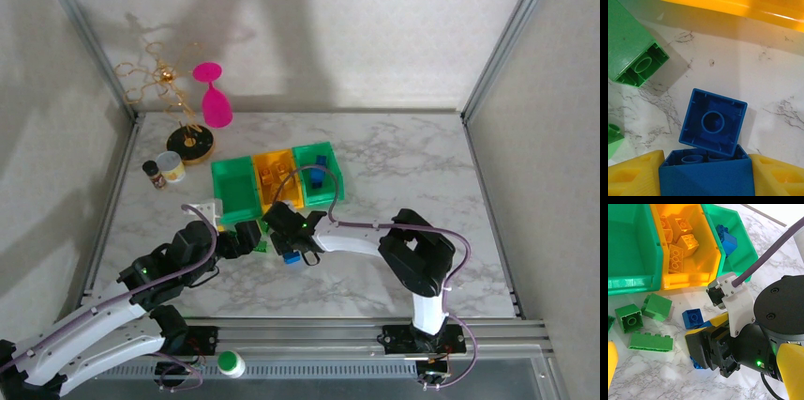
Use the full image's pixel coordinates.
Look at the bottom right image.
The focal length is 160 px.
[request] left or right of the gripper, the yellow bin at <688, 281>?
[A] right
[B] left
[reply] B
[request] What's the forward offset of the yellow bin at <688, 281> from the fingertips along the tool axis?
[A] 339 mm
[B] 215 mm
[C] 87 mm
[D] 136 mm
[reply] B
